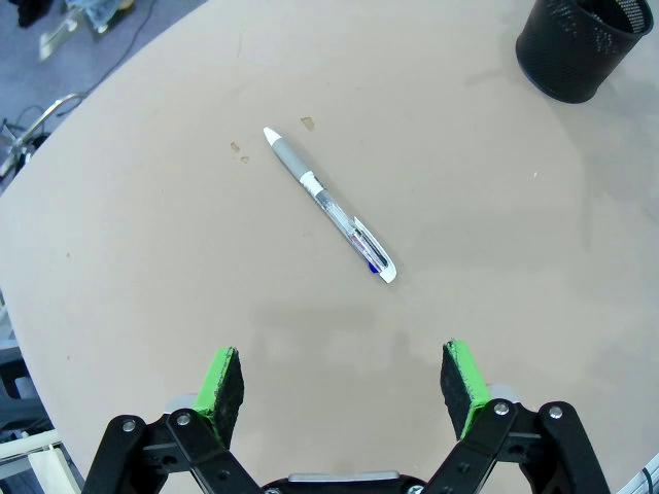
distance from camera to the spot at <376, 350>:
23.8 cm
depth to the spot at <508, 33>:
24.8 cm
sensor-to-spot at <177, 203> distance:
27.1 cm
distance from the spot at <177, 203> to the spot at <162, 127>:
7.3 cm
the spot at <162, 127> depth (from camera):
28.2 cm
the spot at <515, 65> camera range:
24.5 cm
